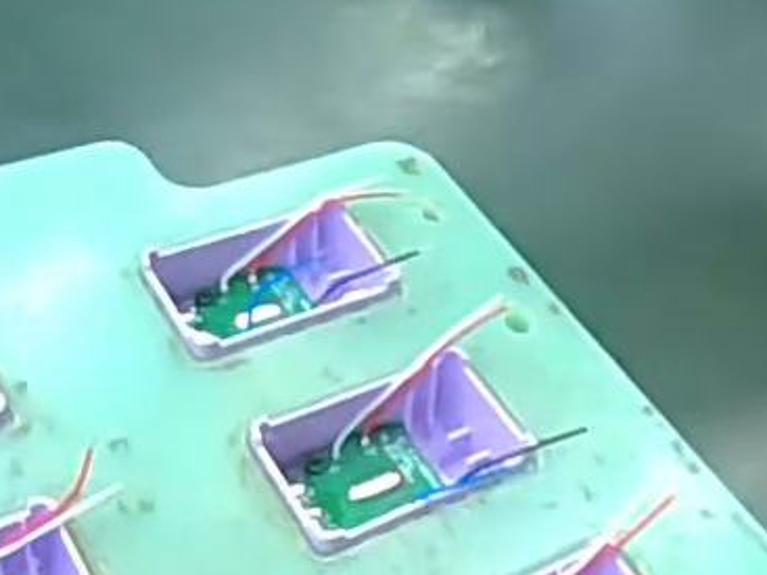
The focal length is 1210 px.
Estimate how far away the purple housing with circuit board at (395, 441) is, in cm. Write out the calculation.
Edge pixels: (256, 461), (526, 324)
Actual size ≈ 3.8 cm
Apparent size = √((526 − 256)² + (461 − 324)²) = 303 px
Distance = focal length × actual size / apparent size = 1210 × 3.8 / 303 = 15.2 cm
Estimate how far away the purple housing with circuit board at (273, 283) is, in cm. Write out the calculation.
Edge pixels: (142, 277), (398, 195)
Actual size ≈ 3.7 cm
Apparent size = √((398 − 142)² + (277 − 195)²) = 269 px
Distance = focal length × actual size / apparent size = 1210 × 3.7 / 269 = 16.6 cm
